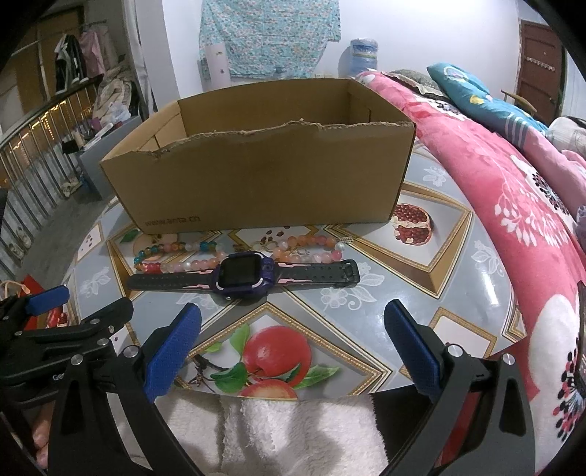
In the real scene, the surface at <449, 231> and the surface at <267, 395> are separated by 23.7 centimetres, point to point.
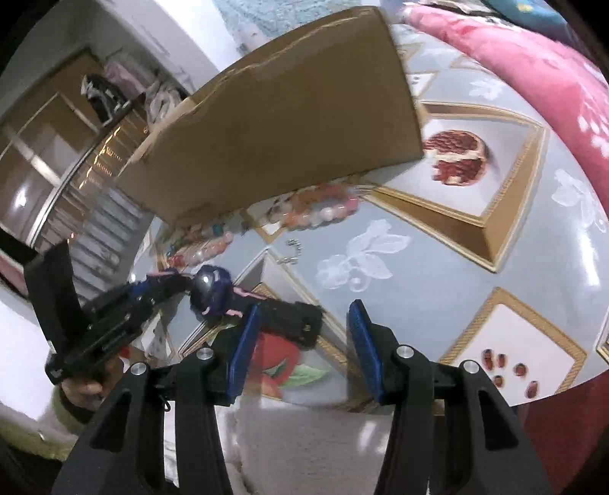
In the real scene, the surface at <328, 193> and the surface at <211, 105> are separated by 11.4 centimetres, point to point.
